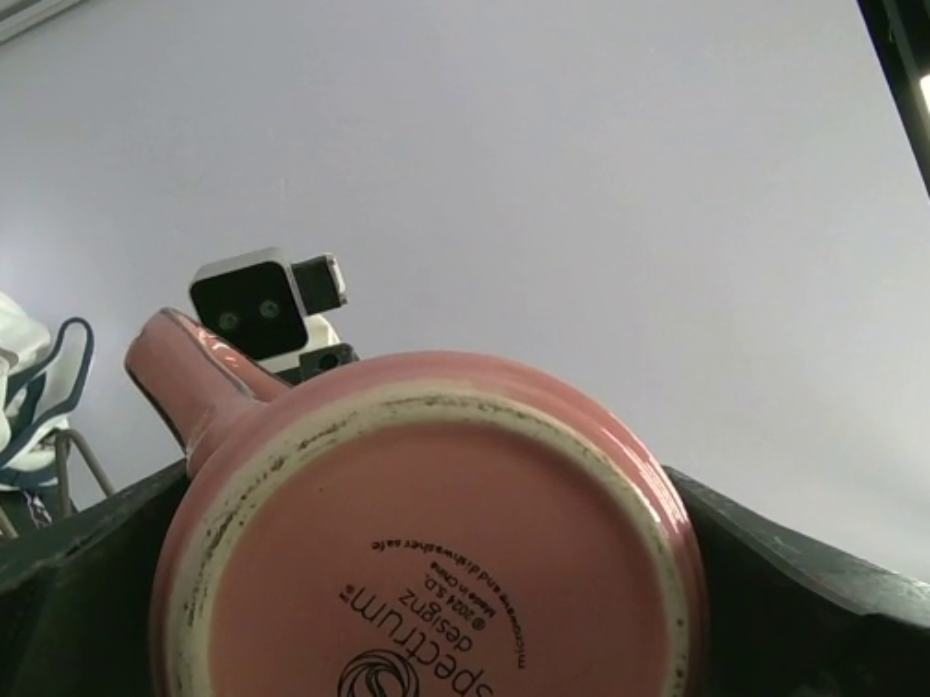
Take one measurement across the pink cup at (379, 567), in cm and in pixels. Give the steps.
Real size ≈ 7.8 cm
Endpoints: (159, 567), (700, 567)
Size in the image = 700 - 159 = 541 px
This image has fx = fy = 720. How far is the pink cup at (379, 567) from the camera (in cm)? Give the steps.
Depth = focal length · real size / size in the image = 720 · 7.8 / 541 = 10.4 cm
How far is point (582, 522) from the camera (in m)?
0.104
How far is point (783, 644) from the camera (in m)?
0.089
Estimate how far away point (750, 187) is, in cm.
74.5
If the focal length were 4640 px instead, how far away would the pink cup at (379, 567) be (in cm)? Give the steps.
Depth = focal length · real size / size in the image = 4640 · 7.8 / 541 = 66.9 cm
